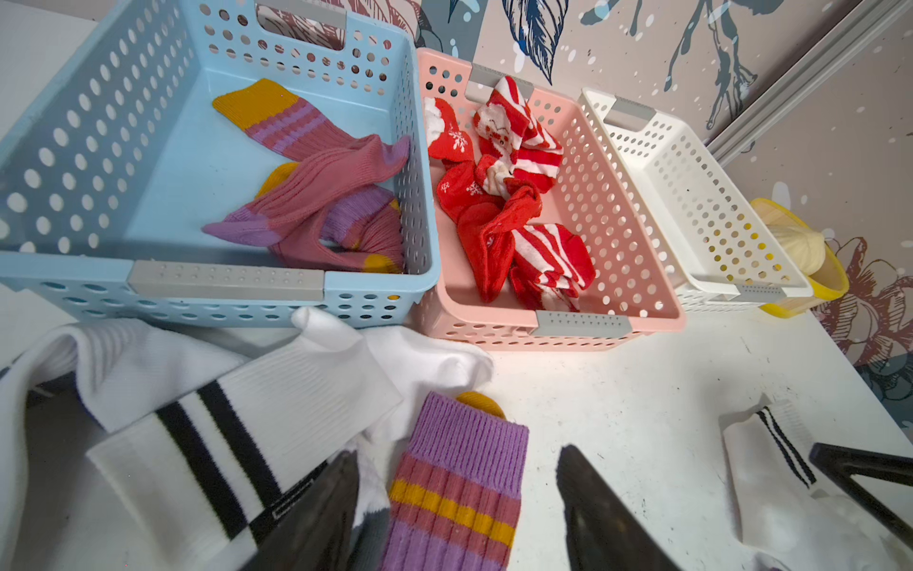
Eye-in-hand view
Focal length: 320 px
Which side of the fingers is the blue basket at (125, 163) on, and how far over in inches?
left by 9.0

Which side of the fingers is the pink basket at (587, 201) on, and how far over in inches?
right by 6.0

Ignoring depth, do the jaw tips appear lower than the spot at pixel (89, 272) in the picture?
yes

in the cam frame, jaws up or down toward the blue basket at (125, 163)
up

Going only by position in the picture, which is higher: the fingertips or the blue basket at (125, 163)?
the blue basket at (125, 163)

